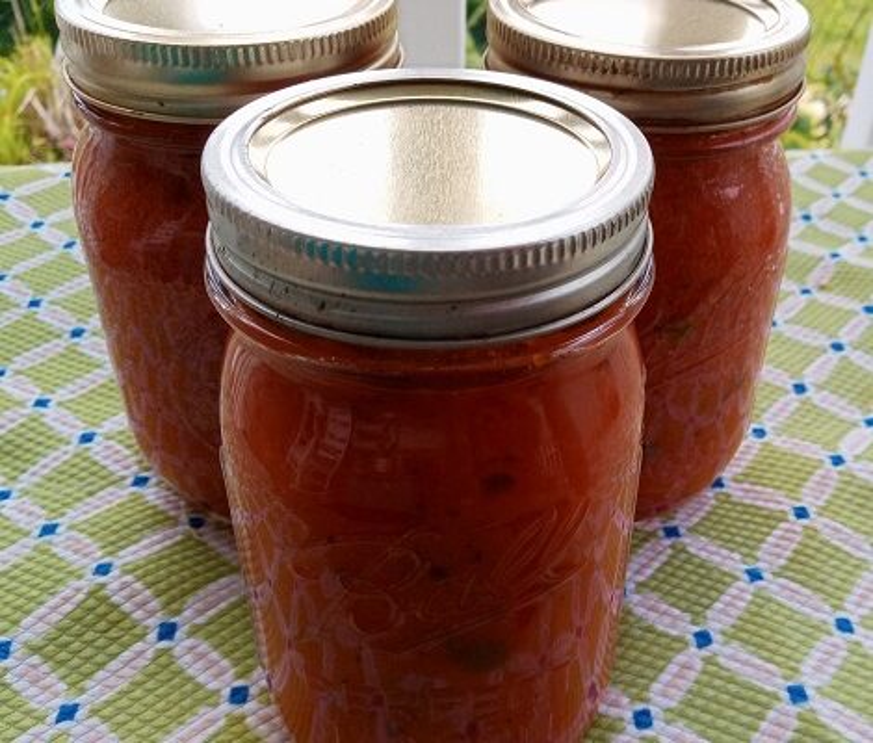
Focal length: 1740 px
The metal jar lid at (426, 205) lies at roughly 35.4 centimetres from the camera.
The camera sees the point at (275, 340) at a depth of 35.0 centimetres.
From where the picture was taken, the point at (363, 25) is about 42.6 centimetres away.
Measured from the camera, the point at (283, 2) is 45.2 centimetres away.
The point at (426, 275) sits 32.9 centimetres from the camera.
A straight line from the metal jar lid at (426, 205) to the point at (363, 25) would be 8.9 centimetres long.
